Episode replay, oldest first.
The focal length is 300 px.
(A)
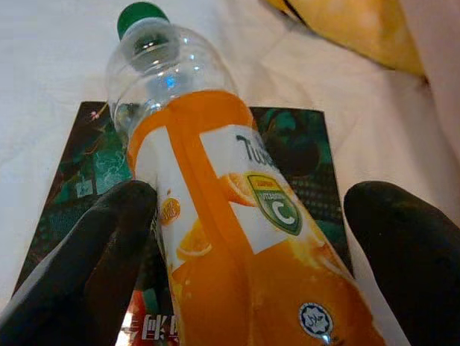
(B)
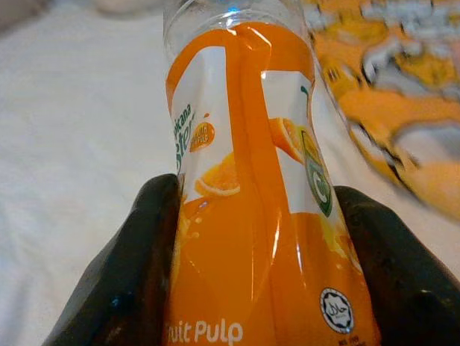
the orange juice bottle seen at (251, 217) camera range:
63 mm
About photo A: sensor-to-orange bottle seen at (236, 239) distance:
82 mm
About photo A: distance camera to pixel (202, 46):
141 mm
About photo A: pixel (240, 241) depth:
82 mm
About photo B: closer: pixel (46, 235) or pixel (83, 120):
Pixel (46, 235)
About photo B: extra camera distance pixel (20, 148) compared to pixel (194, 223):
329 mm
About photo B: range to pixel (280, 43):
85 mm
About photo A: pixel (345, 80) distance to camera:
204 mm
